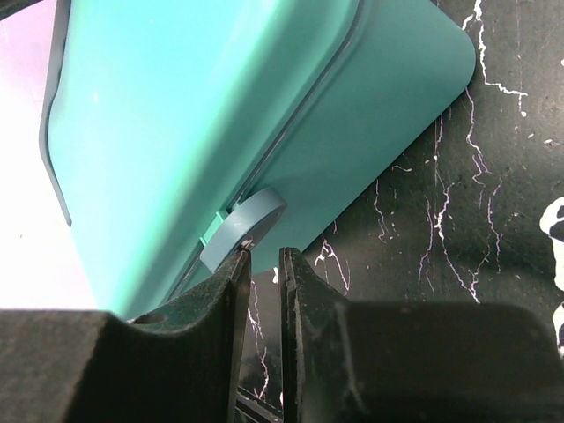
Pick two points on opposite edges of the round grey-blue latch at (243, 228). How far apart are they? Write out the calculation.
True span: about 4.2 cm
Opposite edges: (206, 266), (277, 194)
Span in the image = sqrt((277 - 206)^2 + (266 - 194)^2) = 101 px
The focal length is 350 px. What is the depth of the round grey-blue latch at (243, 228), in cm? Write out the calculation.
Distance from the camera = focal length * true span / span in the image = 350 * 4.2 / 101 = 14.6 cm
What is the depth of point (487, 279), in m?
0.195
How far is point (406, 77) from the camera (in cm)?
13.7
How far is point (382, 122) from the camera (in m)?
0.159
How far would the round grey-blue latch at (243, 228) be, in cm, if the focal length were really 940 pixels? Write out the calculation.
Distance from the camera = focal length * true span / span in the image = 940 * 4.2 / 101 = 39.1 cm
